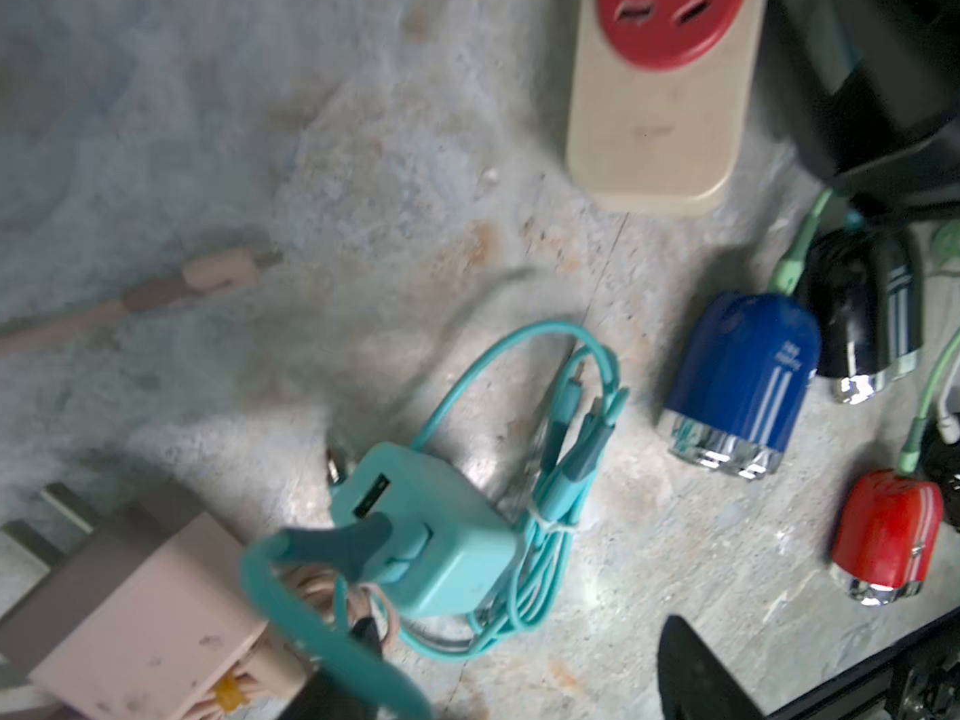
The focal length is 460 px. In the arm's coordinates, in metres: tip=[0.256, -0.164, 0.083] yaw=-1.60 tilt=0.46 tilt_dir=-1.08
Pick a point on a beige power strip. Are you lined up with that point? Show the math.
Beige power strip: at (657, 125)
Where the gripper would land: (482, 558)
Error right in the image ~ 0.054 m
Error up in the image ~ 0.102 m
Image right, in the arm's axes = (cos(yaw), sin(yaw)) = (cos(-1.60), sin(-1.60)) = (-0.029, -1.000)
Image up, in the arm's axes = (-sin(yaw), cos(yaw)) = (1.000, -0.029)
Move = error right * image right + error up * image up = 0.054 * (-0.029, -1.000) + 0.102 * (1.000, -0.029) = (0.100, -0.057) m
New position = tip + move = (0.256, -0.164) + (0.100, -0.057) = (0.356, -0.221) m
Distance to move = sqrt(0.100**2 + (-0.057)**2) = 0.115 m
Lined up (within 0.02 m)? 0.115 >= 0.02, so no
